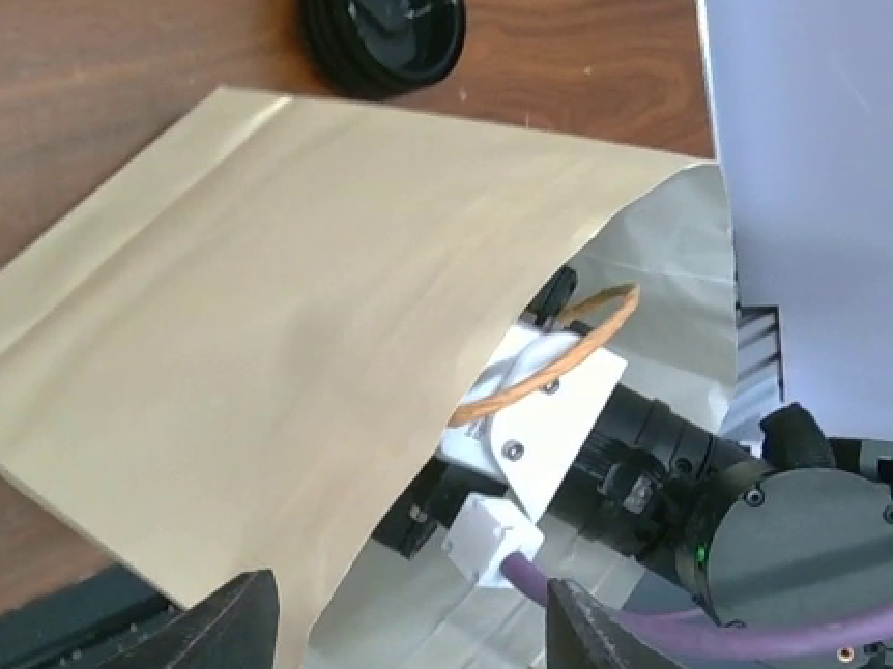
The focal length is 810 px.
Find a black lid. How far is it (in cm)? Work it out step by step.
Location: (382, 9)
Opposite edges: (303, 23), (465, 23)
Size in pixels = 465 - 303 = 162 px
True size ≈ 9.4 cm
Distance from the camera = focal length * true size / size in pixels = 810 * 9.4 / 162 = 47.0 cm
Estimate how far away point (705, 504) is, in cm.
23.9
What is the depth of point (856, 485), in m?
0.217
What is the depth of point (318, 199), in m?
0.299
